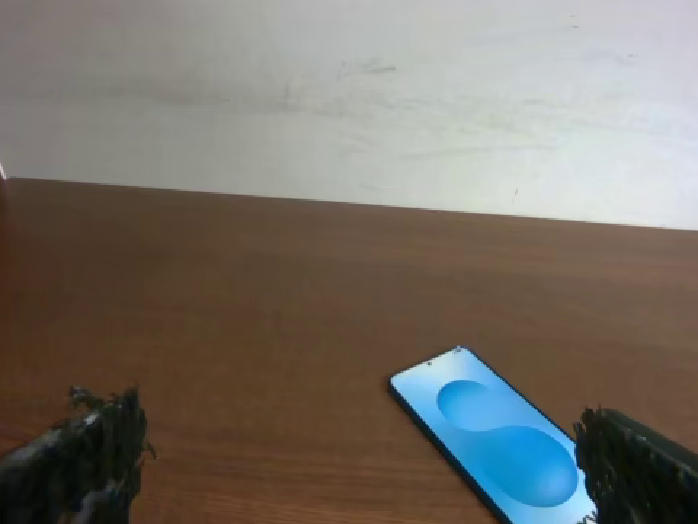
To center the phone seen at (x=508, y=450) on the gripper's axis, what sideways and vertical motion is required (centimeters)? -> 8.6 cm to the right, 16.2 cm down
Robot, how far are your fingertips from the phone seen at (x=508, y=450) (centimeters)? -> approx. 23.1 cm
